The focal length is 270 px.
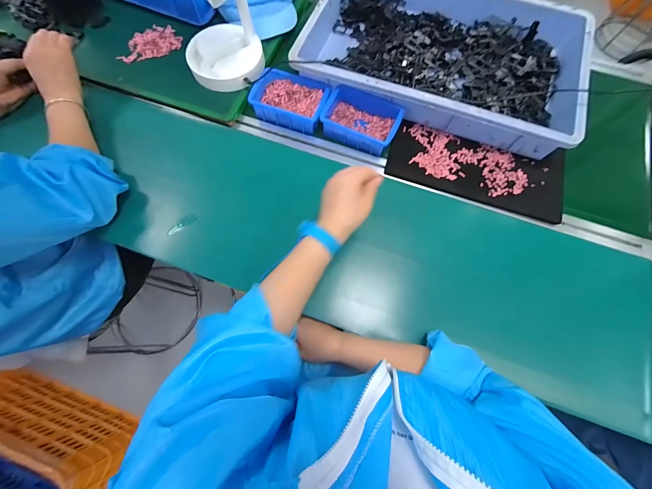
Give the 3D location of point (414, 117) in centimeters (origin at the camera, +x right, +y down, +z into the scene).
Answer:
(18.6, -26.6, 57.3)

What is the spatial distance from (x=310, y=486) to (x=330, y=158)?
1.725 ft

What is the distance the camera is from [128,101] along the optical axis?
578mm

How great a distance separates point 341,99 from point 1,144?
711 mm

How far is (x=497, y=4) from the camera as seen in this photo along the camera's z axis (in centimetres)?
61.8

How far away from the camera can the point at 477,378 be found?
1.205 feet

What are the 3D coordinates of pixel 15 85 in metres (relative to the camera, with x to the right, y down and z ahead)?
(-0.623, -0.319, 0.551)

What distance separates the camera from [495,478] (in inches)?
8.11

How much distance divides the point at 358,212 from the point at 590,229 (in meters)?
0.464

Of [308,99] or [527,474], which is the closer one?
[527,474]

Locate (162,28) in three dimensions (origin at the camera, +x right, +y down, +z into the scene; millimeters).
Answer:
(-369, -487, 620)

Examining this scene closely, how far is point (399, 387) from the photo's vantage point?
28.8 cm

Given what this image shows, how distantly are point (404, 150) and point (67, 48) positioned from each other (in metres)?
0.668

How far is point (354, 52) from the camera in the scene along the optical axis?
2.031 feet

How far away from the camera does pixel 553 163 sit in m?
0.542

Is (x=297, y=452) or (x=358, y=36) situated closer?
(x=297, y=452)

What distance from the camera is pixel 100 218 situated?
471 mm

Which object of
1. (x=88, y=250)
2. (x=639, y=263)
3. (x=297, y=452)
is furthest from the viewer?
(x=88, y=250)

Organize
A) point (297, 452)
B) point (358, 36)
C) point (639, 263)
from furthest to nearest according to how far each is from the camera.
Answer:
point (358, 36) → point (639, 263) → point (297, 452)

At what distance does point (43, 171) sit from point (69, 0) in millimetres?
521

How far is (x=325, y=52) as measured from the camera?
0.629 meters

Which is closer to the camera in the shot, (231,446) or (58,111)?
(231,446)

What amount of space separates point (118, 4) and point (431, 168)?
0.828 m
